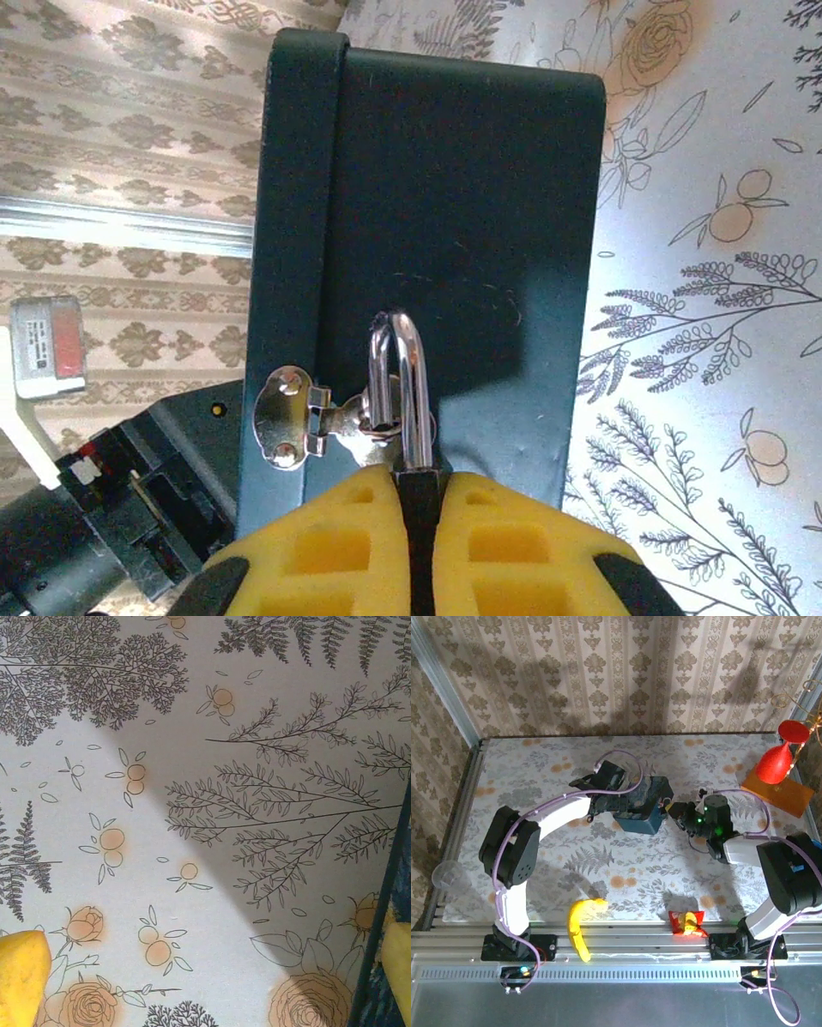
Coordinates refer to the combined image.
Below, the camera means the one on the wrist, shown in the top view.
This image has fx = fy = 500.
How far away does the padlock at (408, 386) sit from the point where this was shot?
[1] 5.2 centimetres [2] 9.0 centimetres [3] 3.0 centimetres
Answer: 2
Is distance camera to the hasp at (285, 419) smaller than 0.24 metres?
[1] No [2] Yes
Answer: 2
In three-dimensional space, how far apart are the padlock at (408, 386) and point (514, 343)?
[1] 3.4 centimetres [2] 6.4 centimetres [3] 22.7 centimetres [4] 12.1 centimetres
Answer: 1
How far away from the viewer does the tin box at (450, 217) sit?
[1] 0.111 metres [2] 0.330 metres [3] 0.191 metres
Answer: 1
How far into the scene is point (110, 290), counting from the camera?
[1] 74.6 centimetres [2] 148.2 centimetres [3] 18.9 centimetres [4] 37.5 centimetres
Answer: 1
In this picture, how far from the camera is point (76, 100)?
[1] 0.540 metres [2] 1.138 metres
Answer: 1
